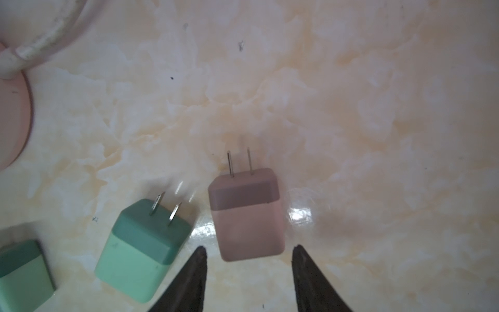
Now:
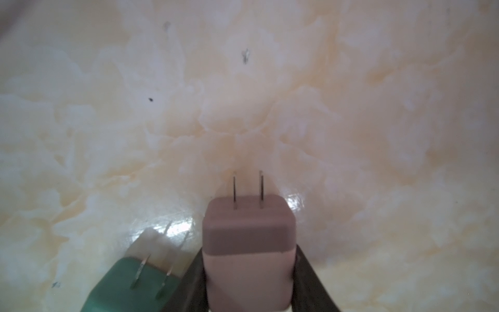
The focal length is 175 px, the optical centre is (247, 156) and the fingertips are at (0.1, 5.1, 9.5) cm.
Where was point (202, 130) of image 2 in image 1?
[207, 101]
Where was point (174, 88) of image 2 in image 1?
[189, 69]
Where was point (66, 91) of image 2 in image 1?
[115, 72]
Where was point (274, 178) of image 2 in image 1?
[263, 140]
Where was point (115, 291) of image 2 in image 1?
[138, 213]
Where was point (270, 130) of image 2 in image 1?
[260, 101]
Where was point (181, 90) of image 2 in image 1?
[193, 71]
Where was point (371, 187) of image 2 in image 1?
[345, 151]
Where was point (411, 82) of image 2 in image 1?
[374, 63]
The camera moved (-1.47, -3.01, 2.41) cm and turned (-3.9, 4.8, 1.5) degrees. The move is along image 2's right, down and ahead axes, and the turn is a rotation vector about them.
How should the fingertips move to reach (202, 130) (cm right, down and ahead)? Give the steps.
Same point in image 1: (207, 101)
Lens distortion: small
With the camera's turn undone = (207, 101) rotated by (3.9, -4.8, -1.5) degrees = (188, 87)
Shift in y = 87 - 130 = -43 px
Pixels from centre = 87 - 156 = -69 px
Depth = (focal length × move down - pixels from centre × move ahead) / shift = (175 × (-3.01) - (-69) × 2.41) / (-43) = (-526.75 - (-166.29)) / (-43) = -360.46 / (-43) = 8.4 cm
Right of the camera = (x - centre x) × depth / focal length = (202 - 247) × 8.4 / 175 = -2.2 cm
Down from the camera = (y - centre y) × depth / focal length = (130 - 156) × 8.4 / 175 = -1.2 cm
Offset = (right, down, depth) - fingertips = (-2.2, -1.2, 8.4) - (0.1, 5.1, 9.5) = (-2.3, -6.3, -1.1) cm
Between the fingers? no
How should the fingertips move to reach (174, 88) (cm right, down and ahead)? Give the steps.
Same point in image 1: (189, 69)
Lens distortion: small, but non-square pixels can throw off triangulation
Depth ≈ 8.6 cm
Right of the camera ≈ -3.6 cm
Down from the camera ≈ -3.2 cm
Offset = (right, down, depth) - fingertips = (-3.6, -3.2, 8.6) - (0.1, 5.1, 9.5) = (-3.7, -8.3, -0.9) cm
Between the fingers? no
